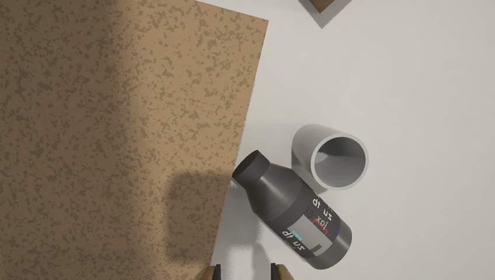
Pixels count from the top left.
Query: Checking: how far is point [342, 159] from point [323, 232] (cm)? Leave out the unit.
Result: 5.8
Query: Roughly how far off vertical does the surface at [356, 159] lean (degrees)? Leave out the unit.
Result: 0
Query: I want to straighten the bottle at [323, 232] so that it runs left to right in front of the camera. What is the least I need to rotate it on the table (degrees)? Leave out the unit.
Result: 46
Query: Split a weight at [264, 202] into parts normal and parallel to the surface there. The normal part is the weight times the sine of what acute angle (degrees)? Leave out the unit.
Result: 55
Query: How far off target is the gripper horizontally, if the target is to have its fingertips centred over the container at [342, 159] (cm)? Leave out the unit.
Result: 8.0
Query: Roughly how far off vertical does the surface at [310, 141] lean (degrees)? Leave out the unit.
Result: 0
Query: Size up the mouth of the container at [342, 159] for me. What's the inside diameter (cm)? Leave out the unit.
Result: 3.5
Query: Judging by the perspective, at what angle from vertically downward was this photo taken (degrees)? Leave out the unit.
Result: 11
